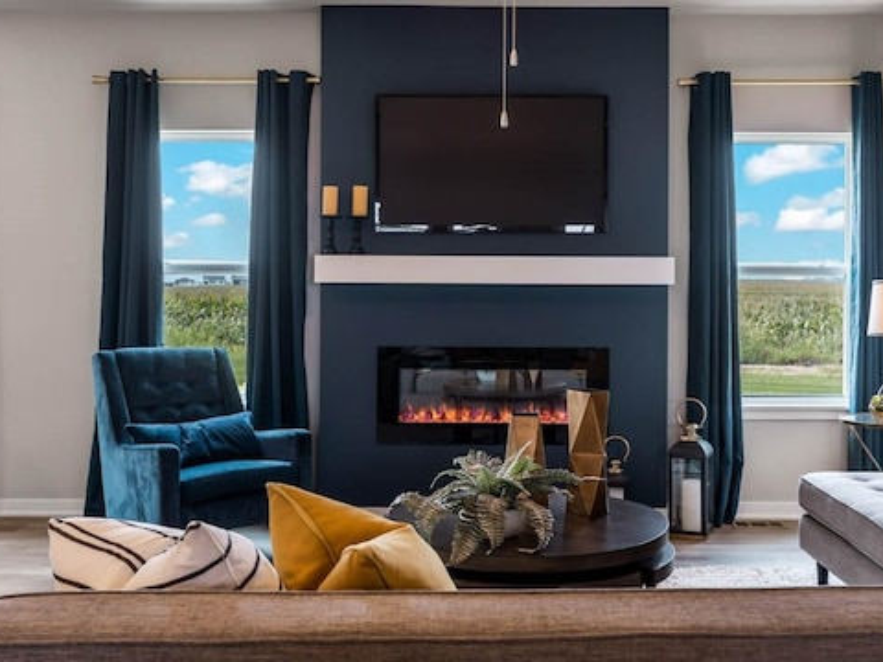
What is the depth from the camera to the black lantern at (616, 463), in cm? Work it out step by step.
Edge pixels: (618, 434), (618, 499)
Physical size parallel to the image plane ≈ 32.3 cm
Size in the image = 499 − 434 = 65 px
Focal length ≈ 890 px
Depth = focal length × physical size ÷ size in the image = 890 × 32.3 ÷ 65 = 442.3 cm
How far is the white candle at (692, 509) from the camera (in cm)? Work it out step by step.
Edge pixels: (691, 478), (691, 533)
Physical size parallel to the image plane ≈ 28.3 cm
Size in the image = 533 − 478 = 55 px
Depth = focal length × physical size ÷ size in the image = 890 × 28.3 ÷ 55 = 457.9 cm
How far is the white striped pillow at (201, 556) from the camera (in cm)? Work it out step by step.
Edge pixels: (122, 587), (281, 587)
Physical size parallel to the image plane ≈ 22.9 cm
Size in the image = 281 − 122 = 159 px
Depth = focal length × physical size ÷ size in the image = 890 × 22.9 ÷ 159 = 128.2 cm
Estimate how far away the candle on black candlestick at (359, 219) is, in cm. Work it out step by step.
Edge pixels: (360, 184), (359, 254)
Physical size parallel to the image plane ≈ 37.0 cm
Size in the image = √((360 − 359)² + (254 − 184)²) = 70 px
Depth = focal length × physical size ÷ size in the image = 890 × 37.0 ÷ 70 = 470.4 cm
